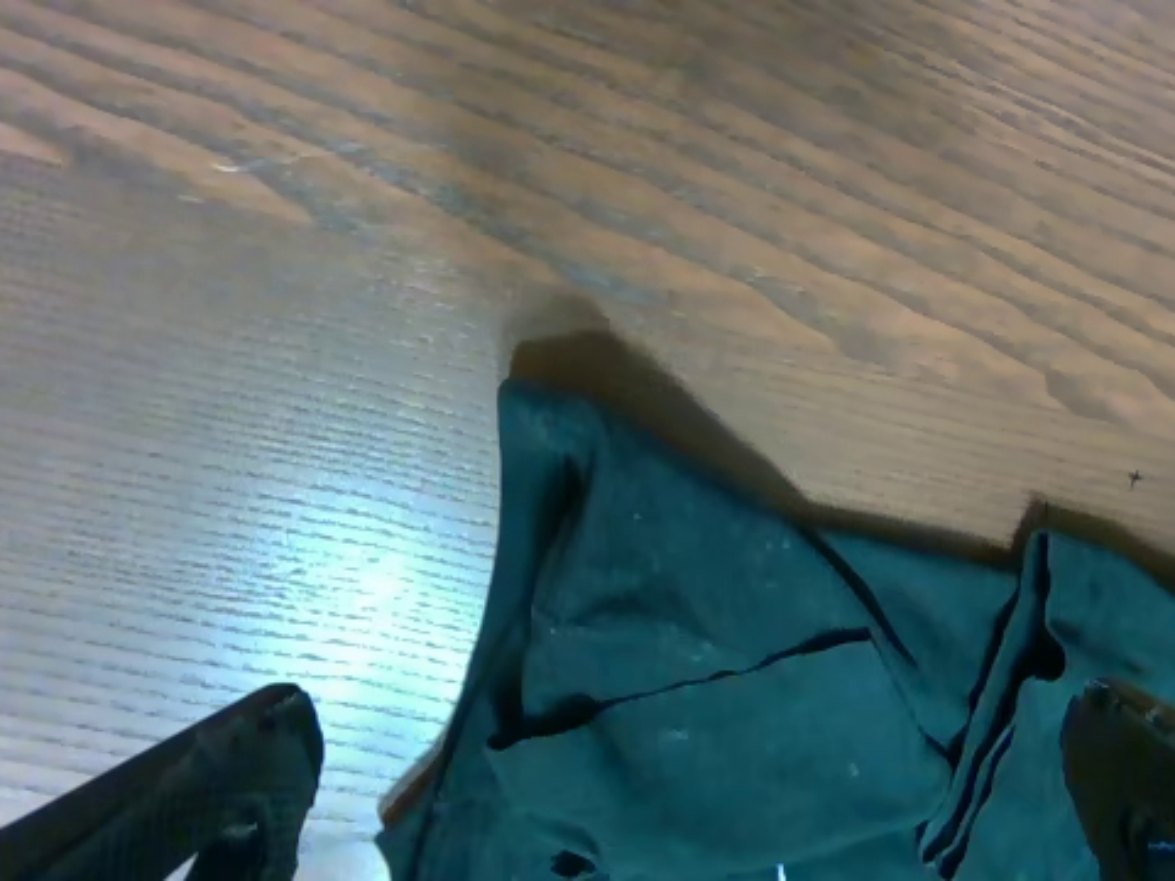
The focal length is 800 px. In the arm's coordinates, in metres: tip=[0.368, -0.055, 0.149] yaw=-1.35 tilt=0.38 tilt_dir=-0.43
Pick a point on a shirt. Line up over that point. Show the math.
Shirt: pixel (887, 710)
Going straight down, the gripper lands at: (575, 489)
Gap right in the image ≈ 0.101 m
Gap up in the image ≈ -0.079 m
Image right, in the arm's axes = (cos(yaw), sin(yaw)) = (cos(-1.35), sin(-1.35)) = (0.219, -0.976)
Image up, in the arm's axes = (-sin(yaw), cos(yaw)) = (0.976, 0.219)
Move = gap right * image right + gap up * image up = 0.101 * (0.219, -0.976) + (-0.079) * (0.976, 0.219) = (-0.055, -0.116) m
Target = tip + move = (0.368, -0.055) + (-0.055, -0.116) = (0.313, -0.171) m
Distance to move = sqrt((-0.055)^2 + (-0.116)^2) = 0.128 m
Lined up before moving (within 0.02 m)? 0.128 >= 0.02, so no
